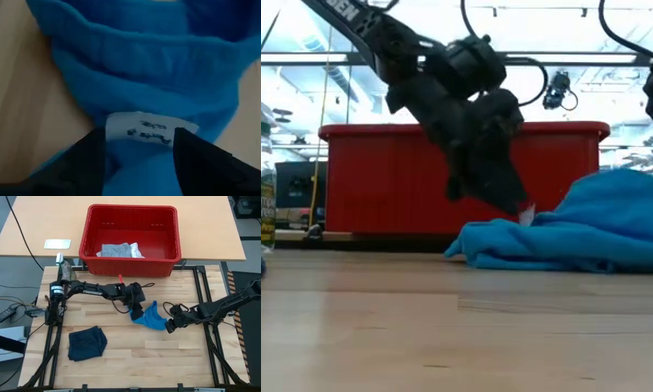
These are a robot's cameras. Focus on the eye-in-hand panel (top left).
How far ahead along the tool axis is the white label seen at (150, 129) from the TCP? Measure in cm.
4
